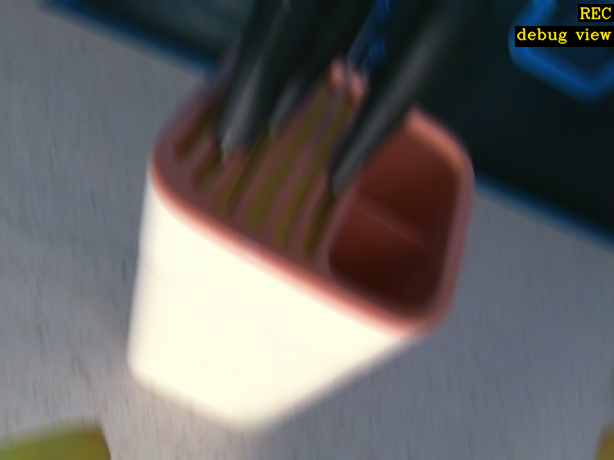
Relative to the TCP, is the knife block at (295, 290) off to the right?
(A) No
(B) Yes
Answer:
(A) No
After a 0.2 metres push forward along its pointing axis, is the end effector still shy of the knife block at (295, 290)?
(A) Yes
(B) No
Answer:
(B) No
